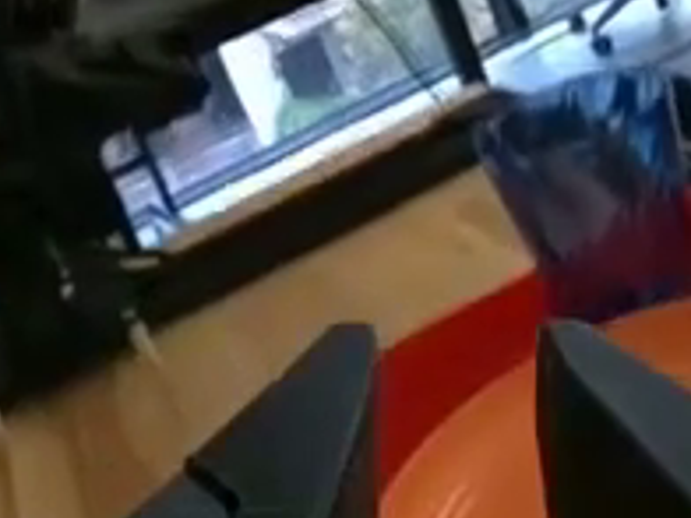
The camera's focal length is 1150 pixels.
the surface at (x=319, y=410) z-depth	0.084m
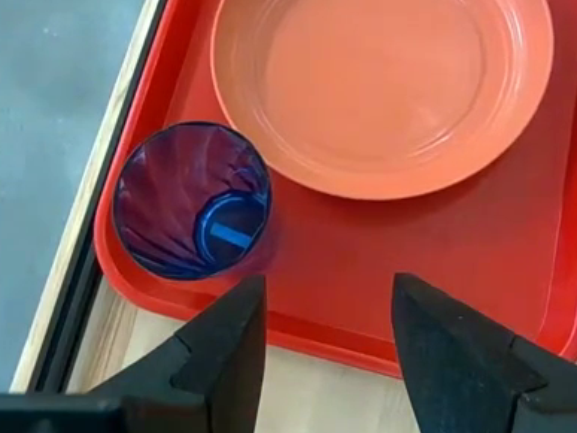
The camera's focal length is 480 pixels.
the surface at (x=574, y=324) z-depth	0.313m
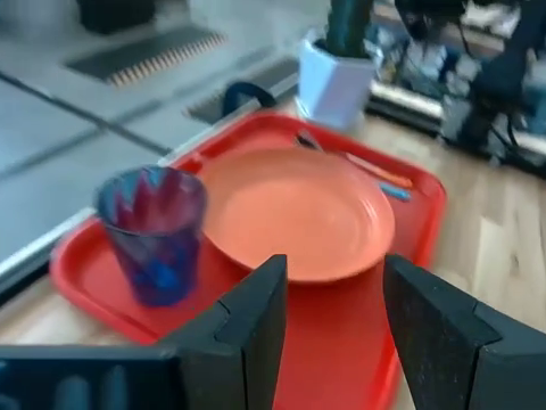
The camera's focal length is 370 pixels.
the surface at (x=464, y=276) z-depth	0.450m
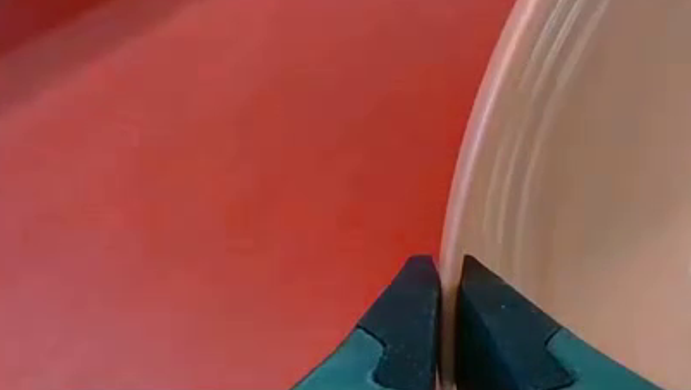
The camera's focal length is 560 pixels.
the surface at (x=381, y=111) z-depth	0.178m
